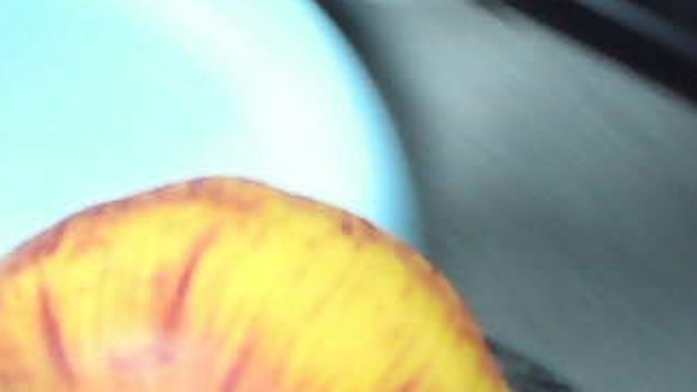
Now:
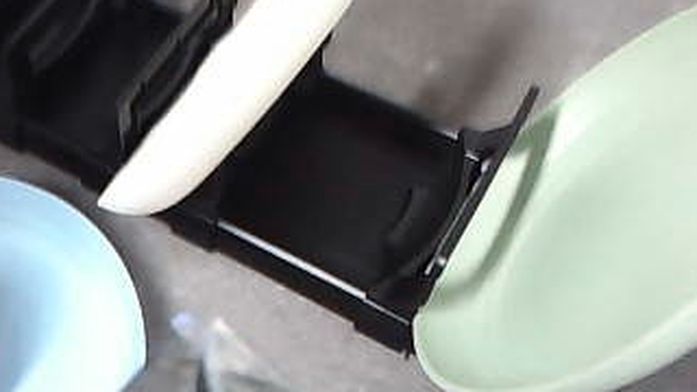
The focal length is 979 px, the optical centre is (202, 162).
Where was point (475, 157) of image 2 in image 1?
out of view
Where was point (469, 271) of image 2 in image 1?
out of view
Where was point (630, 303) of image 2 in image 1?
out of view
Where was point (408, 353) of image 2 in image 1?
out of view
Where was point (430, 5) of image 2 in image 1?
out of view
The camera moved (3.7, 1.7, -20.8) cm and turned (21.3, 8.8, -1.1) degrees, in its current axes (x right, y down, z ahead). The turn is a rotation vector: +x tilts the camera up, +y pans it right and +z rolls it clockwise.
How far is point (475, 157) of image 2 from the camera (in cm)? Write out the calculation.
In image 1: out of view, so can't triangulate
Depth by eye ≈ 46.4 cm
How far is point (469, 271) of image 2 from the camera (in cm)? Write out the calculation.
In image 1: out of view, so can't triangulate
Depth by eye ≈ 44.5 cm
